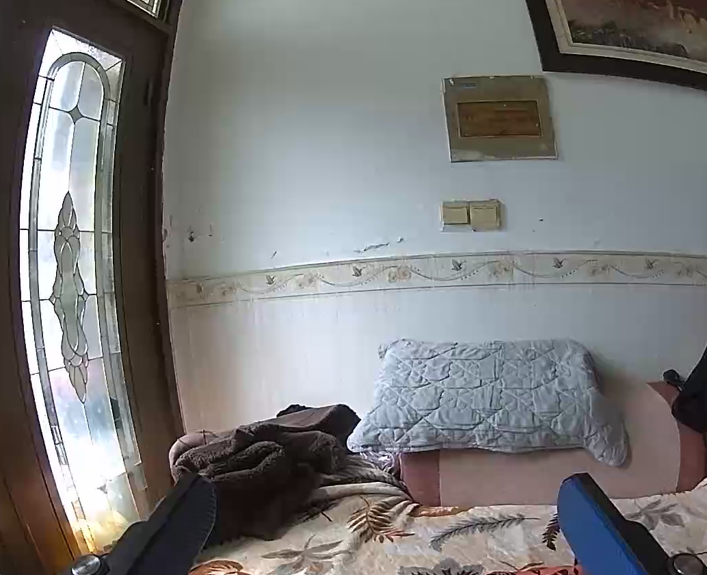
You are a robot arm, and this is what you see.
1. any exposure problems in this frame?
Door glass is partly blown out
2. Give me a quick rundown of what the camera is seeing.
It's an indoor corner with a pale wall, a decorative border strip and a dark-framed door with patterned glass on the left. A leaf-print cover is spread across the bottom, with a dark brown fuzzy fabric bundle and a pinkish padded piece on it or behind it. Two gripper fingers poke in at the bottom edge.
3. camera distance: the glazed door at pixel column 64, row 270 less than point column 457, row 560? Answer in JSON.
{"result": false}
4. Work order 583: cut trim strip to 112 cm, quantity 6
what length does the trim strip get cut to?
The trim strip gets cut to 112 cm.
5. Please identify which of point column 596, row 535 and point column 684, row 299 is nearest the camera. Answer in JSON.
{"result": "point column 596, row 535"}
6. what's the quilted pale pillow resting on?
It's resting on the pink padded cushion or armrest against the wall.
